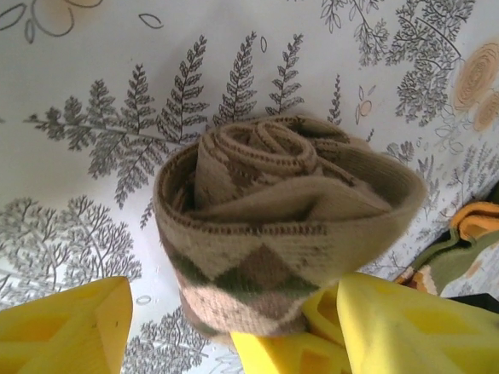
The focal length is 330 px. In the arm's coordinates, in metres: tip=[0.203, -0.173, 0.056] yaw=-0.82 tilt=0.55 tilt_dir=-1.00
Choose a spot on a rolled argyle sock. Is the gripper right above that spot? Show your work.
Rolled argyle sock: at (285, 212)
Where the gripper would land: (230, 284)
Error right in the image ≈ 0.015 m
Error up in the image ≈ 0.022 m
Image right, in the arm's axes = (cos(yaw), sin(yaw)) = (cos(-0.82), sin(-0.82)) = (0.682, -0.731)
Image up, in the arm's axes = (-sin(yaw), cos(yaw)) = (0.731, 0.682)
Move = error right · image right + error up · image up = 0.015 · (0.682, -0.731) + 0.022 · (0.731, 0.682) = (0.026, 0.004) m
Goal = tip + move = (0.203, -0.173) + (0.026, 0.004) = (0.229, -0.169) m
Distance to move = √(0.026² + 0.004²) = 0.026 m
Lined up (within 0.02 m)? 0.026 ≥ 0.02, so no
